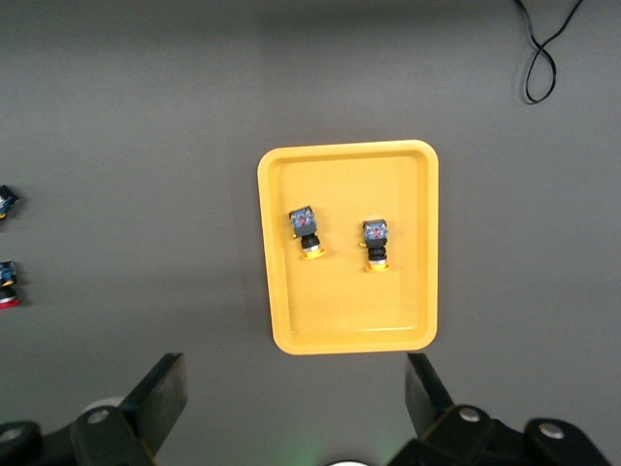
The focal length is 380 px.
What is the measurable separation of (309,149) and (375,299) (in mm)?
267

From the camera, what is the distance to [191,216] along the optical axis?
605 millimetres

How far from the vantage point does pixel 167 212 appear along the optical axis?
1.986 feet

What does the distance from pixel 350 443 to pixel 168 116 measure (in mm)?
647

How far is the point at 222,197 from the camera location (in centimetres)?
59.7

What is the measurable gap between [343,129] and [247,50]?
0.591ft

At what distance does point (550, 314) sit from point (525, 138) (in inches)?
11.54

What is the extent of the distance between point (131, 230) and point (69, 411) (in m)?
0.38

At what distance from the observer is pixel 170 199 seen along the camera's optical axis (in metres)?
0.60

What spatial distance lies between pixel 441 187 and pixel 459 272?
142mm

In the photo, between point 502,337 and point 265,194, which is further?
point 502,337

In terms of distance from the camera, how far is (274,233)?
579 mm

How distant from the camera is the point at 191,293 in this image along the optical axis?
63.5cm

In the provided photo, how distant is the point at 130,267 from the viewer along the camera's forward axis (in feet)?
2.06

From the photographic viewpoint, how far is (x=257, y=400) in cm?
67.6

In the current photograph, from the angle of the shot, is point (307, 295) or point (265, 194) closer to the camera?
point (265, 194)

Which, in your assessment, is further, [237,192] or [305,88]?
[237,192]

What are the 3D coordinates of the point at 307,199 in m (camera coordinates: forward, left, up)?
(0.589, 0.010, 0.055)

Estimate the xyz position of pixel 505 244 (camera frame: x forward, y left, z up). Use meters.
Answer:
(0.596, -0.306, -0.015)

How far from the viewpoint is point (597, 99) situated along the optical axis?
1.784 ft

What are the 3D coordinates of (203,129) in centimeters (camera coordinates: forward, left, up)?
(57.4, 16.9, 16.1)
